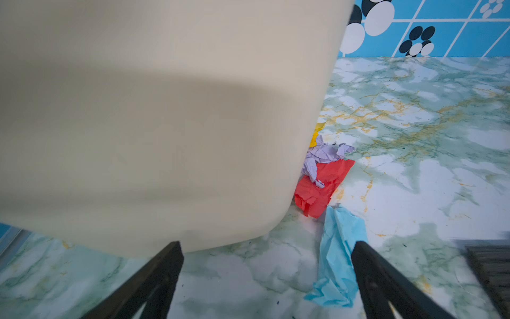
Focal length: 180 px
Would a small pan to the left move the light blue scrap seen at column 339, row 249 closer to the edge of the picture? yes
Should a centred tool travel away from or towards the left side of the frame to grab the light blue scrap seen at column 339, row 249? away from
